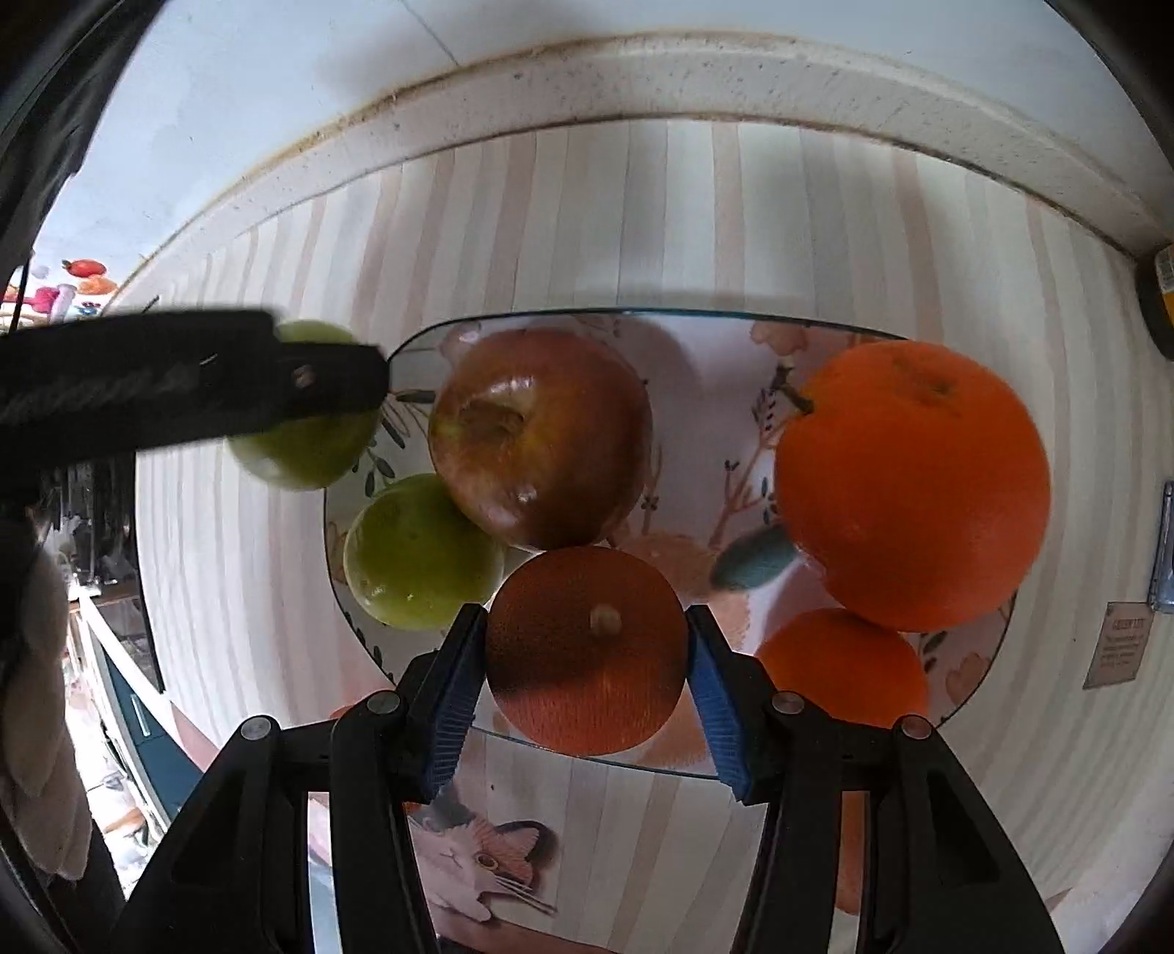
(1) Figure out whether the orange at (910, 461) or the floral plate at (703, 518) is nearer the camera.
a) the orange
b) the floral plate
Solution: a
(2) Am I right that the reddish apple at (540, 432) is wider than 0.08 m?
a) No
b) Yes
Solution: a
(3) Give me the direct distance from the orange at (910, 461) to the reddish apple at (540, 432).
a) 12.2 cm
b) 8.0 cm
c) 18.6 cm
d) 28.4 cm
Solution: b
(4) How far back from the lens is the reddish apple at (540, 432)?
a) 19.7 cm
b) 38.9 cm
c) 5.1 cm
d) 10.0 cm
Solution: d
